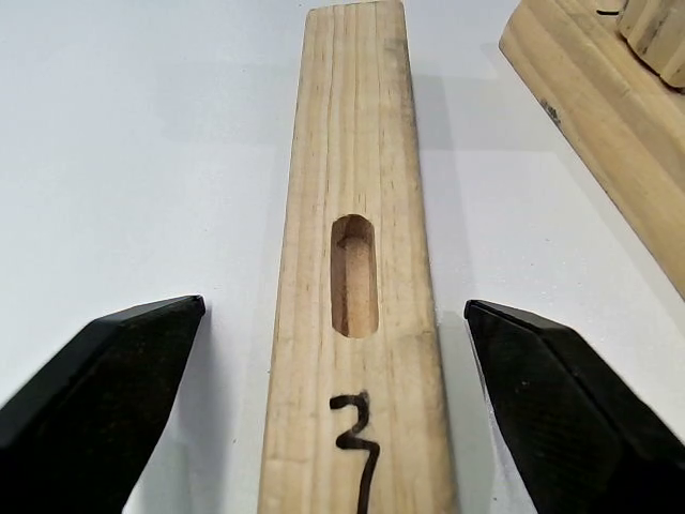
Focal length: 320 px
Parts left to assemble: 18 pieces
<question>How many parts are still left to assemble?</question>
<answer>18 pieces</answer>
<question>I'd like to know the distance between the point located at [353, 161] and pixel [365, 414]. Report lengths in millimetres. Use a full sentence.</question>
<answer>The segment joining the point located at [353, 161] and pixel [365, 414] has a length of 66mm.</answer>
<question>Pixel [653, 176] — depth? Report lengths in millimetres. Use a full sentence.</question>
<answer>From the viewpoint of this photo, pixel [653, 176] is 108mm away.</answer>
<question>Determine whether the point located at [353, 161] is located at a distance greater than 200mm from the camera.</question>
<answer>No</answer>
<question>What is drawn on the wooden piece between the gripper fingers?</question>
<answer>A handwritten black mark, like a number</answer>
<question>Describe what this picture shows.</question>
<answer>A pale wooden bar with a rounded slot cut into it lies on a white surface between two black gripper fingers, with more wooden pieces at the upper right.</answer>
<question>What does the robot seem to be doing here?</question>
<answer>It seems to be lining up its gripper to pick up a wooden part, perhaps for assembly.</answer>
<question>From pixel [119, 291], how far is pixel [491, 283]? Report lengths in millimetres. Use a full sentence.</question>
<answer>In the real scene, pixel [119, 291] and pixel [491, 283] are separated by 117mm, point to point.</answer>
